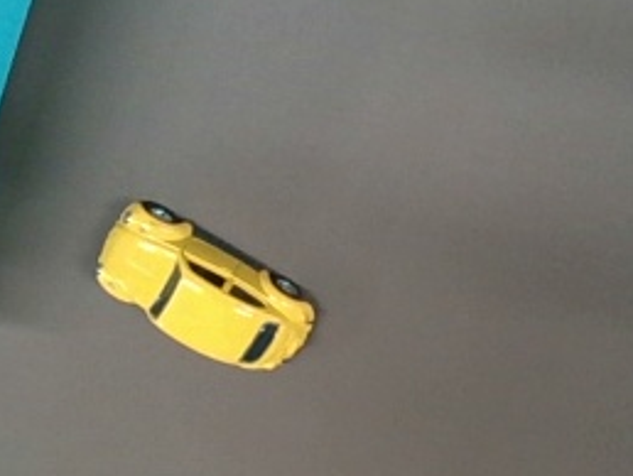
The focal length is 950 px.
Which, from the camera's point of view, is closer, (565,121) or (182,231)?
(565,121)

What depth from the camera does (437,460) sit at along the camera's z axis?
498 millimetres

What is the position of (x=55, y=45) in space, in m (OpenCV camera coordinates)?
(-0.117, -0.086, 0.443)

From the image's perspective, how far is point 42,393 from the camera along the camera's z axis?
510 mm

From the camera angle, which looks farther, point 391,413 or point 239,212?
point 391,413

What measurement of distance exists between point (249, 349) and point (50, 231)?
11.6 centimetres

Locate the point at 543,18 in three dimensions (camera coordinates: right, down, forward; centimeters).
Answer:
(9.9, -9.5, 41.2)

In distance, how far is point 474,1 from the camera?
16.27 inches

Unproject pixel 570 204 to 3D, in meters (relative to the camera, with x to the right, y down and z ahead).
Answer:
(0.119, -0.015, 0.441)

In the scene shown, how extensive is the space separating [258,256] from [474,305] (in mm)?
109

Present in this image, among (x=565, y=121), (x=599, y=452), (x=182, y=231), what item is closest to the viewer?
(x=565, y=121)

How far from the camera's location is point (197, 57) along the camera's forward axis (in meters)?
0.437

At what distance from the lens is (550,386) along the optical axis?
475mm

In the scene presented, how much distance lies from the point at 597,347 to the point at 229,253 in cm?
18.8

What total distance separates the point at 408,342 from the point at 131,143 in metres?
0.165

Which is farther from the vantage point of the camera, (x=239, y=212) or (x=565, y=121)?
(x=239, y=212)

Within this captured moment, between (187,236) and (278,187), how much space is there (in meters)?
0.050

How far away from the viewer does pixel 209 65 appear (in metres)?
0.438

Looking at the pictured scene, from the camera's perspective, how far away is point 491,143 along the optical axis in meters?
0.435

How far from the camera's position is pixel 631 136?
42.6 cm

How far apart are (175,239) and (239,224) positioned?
3.2 centimetres

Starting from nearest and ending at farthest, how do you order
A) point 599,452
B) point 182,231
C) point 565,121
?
1. point 565,121
2. point 182,231
3. point 599,452

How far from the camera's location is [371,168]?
0.446 meters
